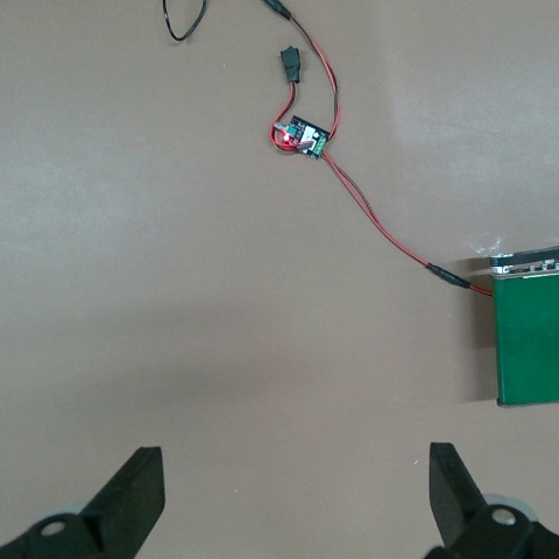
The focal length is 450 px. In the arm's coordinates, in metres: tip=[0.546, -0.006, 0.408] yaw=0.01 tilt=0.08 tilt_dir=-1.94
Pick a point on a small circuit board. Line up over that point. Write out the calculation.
Small circuit board: at (306, 134)
Going straight down, the gripper lands at: (329, 281)
Offset right in the image ≈ -0.024 m
Offset up in the image ≈ 0.179 m
Image right, in the arm's axes = (cos(yaw), sin(yaw)) = (cos(0.01), sin(0.01)) = (1.000, 0.010)
Image up, in the arm's axes = (-sin(yaw), cos(yaw)) = (-0.010, 1.000)
Move = offset right × image right + offset up × image up = -0.024 × (1.000, 0.010) + 0.179 × (-0.010, 1.000) = (-0.026, 0.179) m
Goal = tip + move = (0.546, -0.006) + (-0.026, 0.179) = (0.520, 0.173) m
Distance to move = √((-0.026)² + 0.179²) = 0.181 m
Lined up before moving (within 0.02 m)? 0.181 ≥ 0.02, so no
